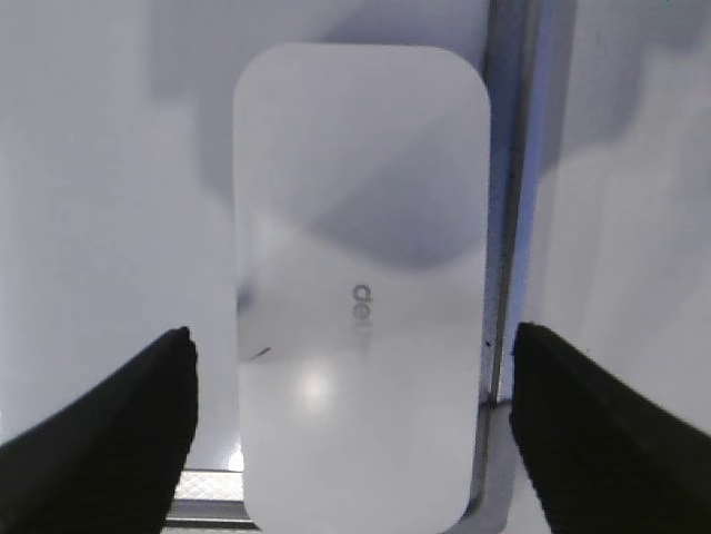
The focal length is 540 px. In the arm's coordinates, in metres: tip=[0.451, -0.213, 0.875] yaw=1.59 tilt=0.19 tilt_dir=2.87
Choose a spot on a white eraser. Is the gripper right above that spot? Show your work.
White eraser: pixel (362, 223)
Going straight down, the gripper lands at: (348, 330)
Gap right in the image: about 0.004 m
Gap up in the image: about 0.027 m
Image right, in the arm's axes = (cos(yaw), sin(yaw)) = (cos(1.59), sin(1.59)) = (-0.019, 1.000)
Image up, in the arm's axes = (-sin(yaw), cos(yaw)) = (-1.000, -0.019)
Move = gap right * image right + gap up * image up = 0.004 * (-0.019, 1.000) + 0.027 * (-1.000, -0.019) = (-0.027, 0.003) m
Target = tip + move = (0.451, -0.213) + (-0.027, 0.003) = (0.424, -0.210) m
Length of the move = sqrt((-0.027)^2 + 0.003^2) = 0.027 m
Lined up (within 0.02 m)? 0.027 >= 0.02, so no
